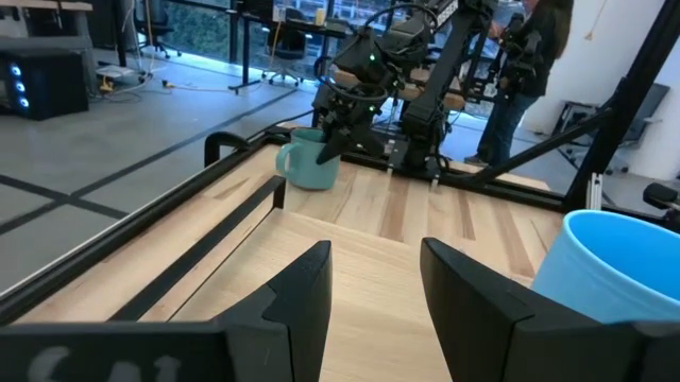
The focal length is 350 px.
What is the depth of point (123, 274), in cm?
40.9
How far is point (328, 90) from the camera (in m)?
0.570
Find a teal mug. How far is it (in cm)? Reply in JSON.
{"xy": [308, 159], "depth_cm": 62.5}
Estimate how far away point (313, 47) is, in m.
4.799
